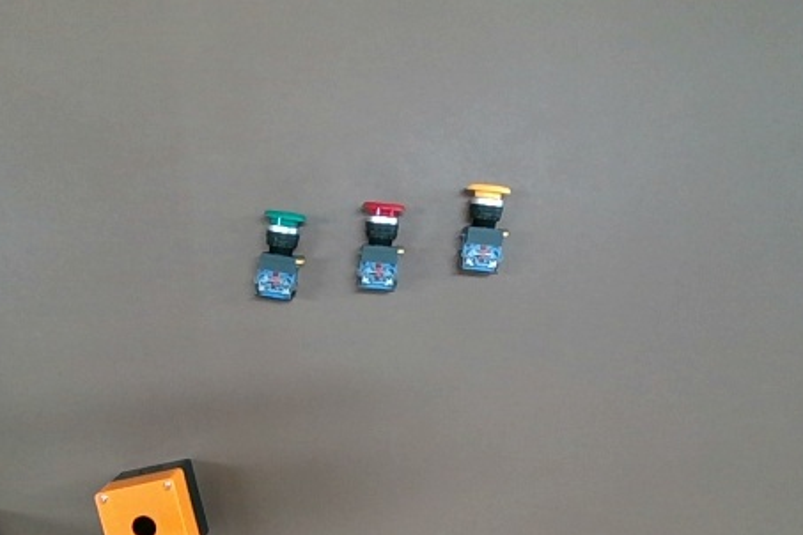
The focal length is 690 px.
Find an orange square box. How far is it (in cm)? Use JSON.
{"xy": [153, 519], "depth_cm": 59.7}
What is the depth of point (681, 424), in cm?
65.2
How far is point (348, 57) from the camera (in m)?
0.611
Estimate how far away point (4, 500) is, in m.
0.657
